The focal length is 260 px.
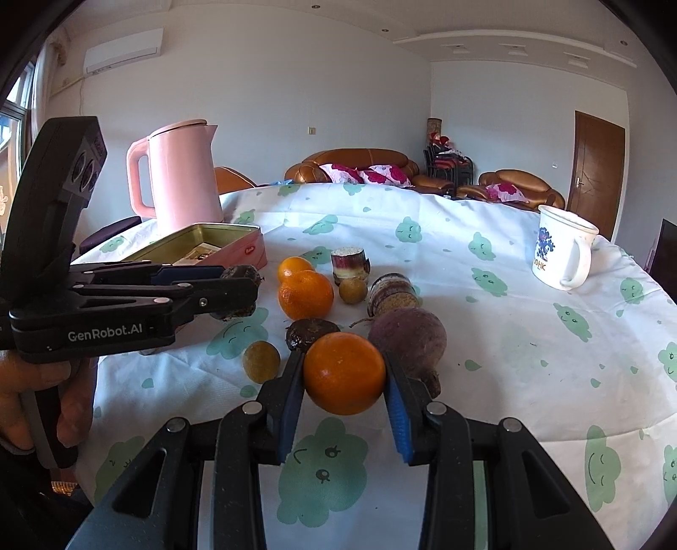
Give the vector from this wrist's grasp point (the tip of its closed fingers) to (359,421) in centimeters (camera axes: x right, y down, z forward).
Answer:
(1.0, 4.0, 0.9)

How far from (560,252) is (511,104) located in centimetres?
431.2

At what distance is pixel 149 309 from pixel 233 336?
129 mm

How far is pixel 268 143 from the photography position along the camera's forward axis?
93.01 inches

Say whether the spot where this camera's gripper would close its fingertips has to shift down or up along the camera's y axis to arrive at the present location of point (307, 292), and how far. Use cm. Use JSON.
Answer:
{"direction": "up", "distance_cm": 3.5}

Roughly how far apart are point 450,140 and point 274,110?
3.020 metres

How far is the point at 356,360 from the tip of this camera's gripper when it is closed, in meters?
0.034

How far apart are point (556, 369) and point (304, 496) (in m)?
0.207

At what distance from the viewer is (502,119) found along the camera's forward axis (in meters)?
2.787

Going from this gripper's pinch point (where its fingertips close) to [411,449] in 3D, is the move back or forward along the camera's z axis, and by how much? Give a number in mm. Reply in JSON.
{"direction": "back", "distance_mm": 68}

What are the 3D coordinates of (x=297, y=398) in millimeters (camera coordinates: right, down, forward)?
(-17, 40, 91)

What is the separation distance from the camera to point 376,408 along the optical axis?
0.480ft

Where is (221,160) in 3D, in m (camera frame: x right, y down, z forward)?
(-1.179, -1.291, 2.133)

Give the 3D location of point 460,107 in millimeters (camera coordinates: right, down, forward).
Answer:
(1990, -3094, 3211)

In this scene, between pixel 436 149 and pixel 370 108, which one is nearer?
pixel 370 108

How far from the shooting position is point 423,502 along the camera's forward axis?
0.303ft

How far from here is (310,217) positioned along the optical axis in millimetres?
451

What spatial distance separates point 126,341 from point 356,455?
4.81 inches

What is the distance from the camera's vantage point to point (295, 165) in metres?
2.585

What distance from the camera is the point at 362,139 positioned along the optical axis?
3.068m

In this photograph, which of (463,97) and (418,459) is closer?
(418,459)

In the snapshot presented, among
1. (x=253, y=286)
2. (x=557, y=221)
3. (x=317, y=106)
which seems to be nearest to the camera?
(x=253, y=286)

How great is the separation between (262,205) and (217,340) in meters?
0.364

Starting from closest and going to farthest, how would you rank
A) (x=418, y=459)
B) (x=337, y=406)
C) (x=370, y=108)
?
(x=418, y=459) → (x=337, y=406) → (x=370, y=108)

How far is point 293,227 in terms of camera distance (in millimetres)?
443

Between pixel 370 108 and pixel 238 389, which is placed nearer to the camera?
pixel 238 389

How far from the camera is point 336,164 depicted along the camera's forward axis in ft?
8.391
